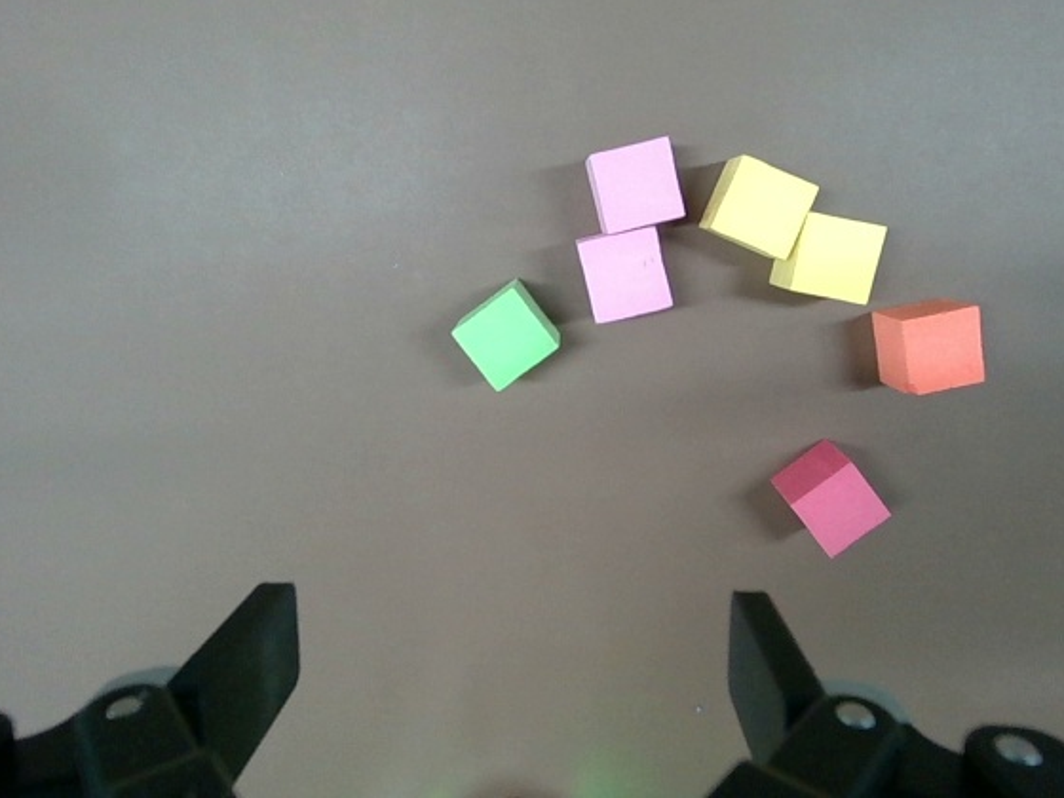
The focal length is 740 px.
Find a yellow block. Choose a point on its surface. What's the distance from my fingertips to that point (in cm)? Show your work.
Where the fingertips would meet: pixel (514, 628), depth ≈ 16.4 cm
Yellow block: pixel (759, 204), depth ≈ 54.9 cm
Ahead = object depth - fingertip depth = 54.9 - 16.4 = 38.5 cm
Right of the fingertips ≈ 15.8 cm
Down from the fingertips ≈ -17.1 cm
Straight-line distance = √(ahead² + right² + down²) = √(38.5² + 15.8² + (-17.1)²) = 45.0 cm
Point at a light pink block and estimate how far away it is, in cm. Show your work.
Pixel: (637, 190)
Edge pixels: (593, 196), (674, 177)
Size in pixels = √((674 - 593)² + (196 - 177)²) = 83 px
Actual size ≈ 6.2 cm
Depth = focal length · actual size / size in pixels = 740 · 6.2 / 83 = 55.3 cm
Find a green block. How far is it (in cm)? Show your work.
Pixel: (506, 333)
Edge pixels: (474, 361), (540, 310)
Size in pixels = √((540 - 474)² + (361 - 310)²) = 83 px
Actual size ≈ 6.5 cm
Depth = focal length · actual size / size in pixels = 740 · 6.5 / 83 = 58.0 cm
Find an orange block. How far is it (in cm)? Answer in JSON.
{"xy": [928, 342], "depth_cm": 56.6}
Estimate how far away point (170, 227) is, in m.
0.612
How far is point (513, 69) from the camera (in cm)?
58.8
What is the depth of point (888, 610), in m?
0.672
